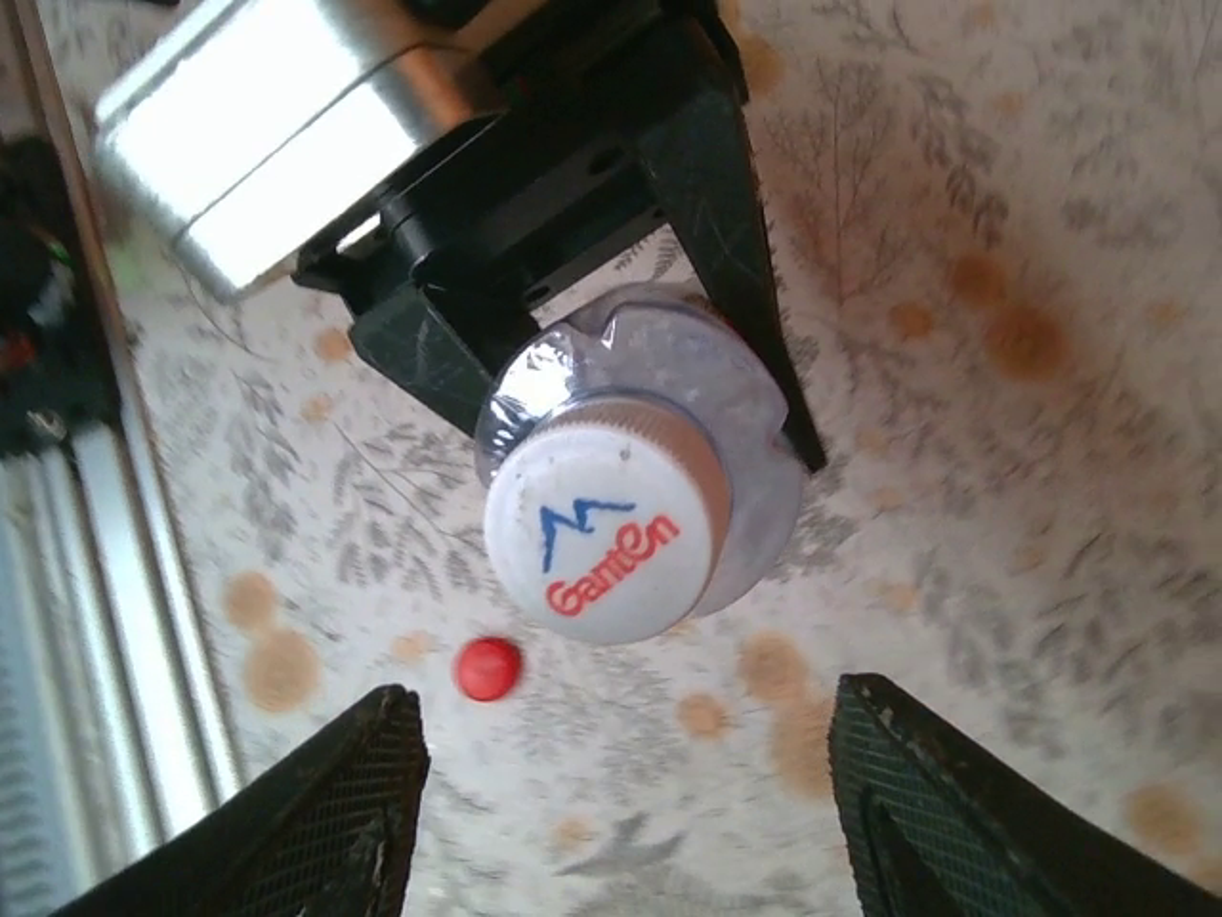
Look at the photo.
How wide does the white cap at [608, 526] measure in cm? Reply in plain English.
The true width of the white cap at [608, 526] is 3.2 centimetres.
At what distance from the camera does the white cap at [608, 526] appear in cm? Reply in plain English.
In camera coordinates, the white cap at [608, 526] has a depth of 9.4 centimetres.
